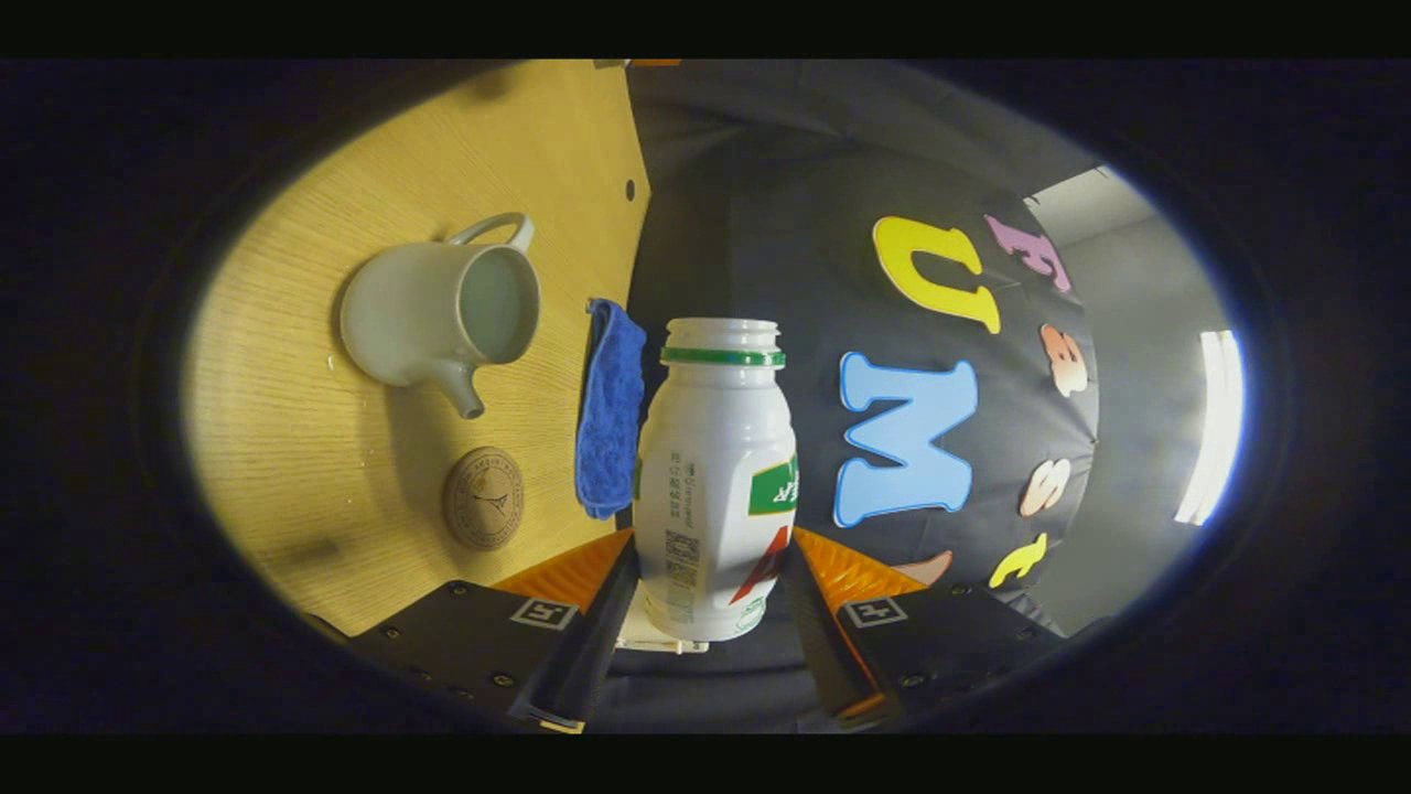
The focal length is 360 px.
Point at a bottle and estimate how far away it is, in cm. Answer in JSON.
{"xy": [718, 453], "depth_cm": 10.0}
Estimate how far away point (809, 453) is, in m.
0.526
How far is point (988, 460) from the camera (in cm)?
50.6
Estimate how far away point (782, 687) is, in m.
0.511
